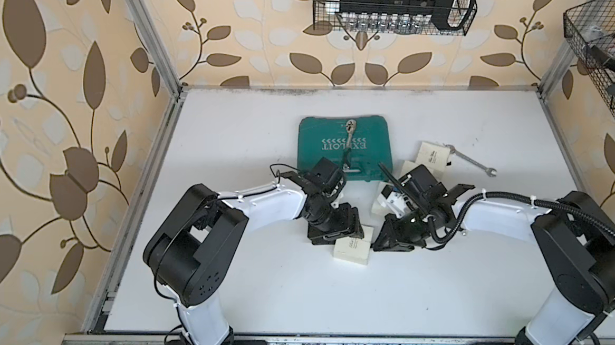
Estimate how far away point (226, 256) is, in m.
0.489
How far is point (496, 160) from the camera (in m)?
1.051
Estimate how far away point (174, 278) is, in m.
0.471
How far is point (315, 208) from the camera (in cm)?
71.1
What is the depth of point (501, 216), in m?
0.573
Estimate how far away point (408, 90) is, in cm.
122.6
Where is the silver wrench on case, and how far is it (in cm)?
(350, 126), 104.8 cm
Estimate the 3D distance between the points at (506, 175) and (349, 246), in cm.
47.1
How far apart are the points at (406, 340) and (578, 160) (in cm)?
72.6
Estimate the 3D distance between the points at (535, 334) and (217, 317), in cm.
51.6
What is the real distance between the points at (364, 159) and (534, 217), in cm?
52.1
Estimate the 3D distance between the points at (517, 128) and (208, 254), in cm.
96.0
